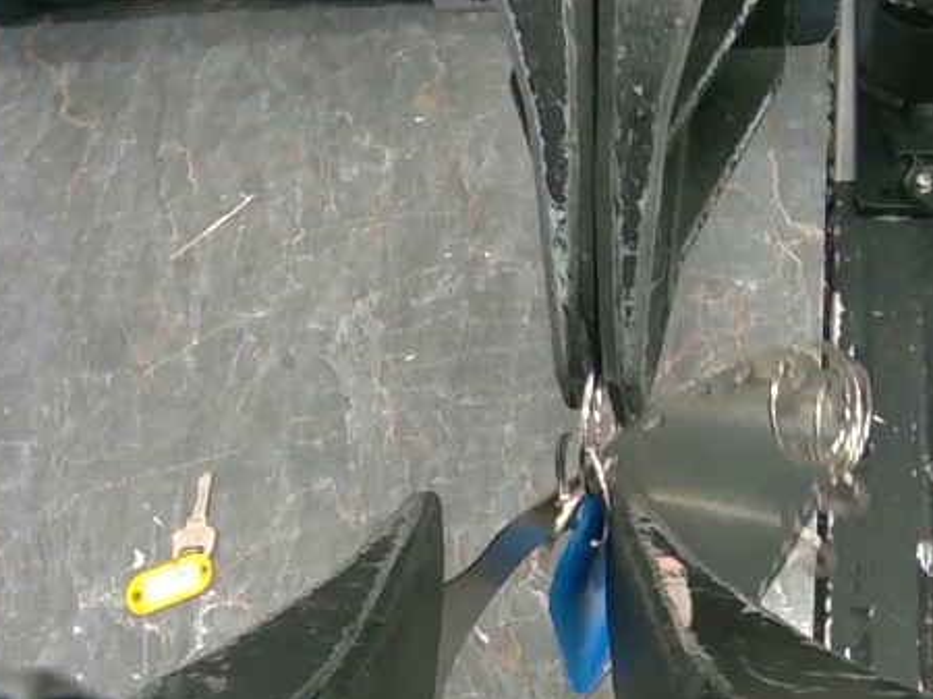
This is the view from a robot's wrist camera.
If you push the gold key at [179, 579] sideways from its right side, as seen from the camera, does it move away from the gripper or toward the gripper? away from the gripper
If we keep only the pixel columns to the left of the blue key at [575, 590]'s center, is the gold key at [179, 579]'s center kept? yes
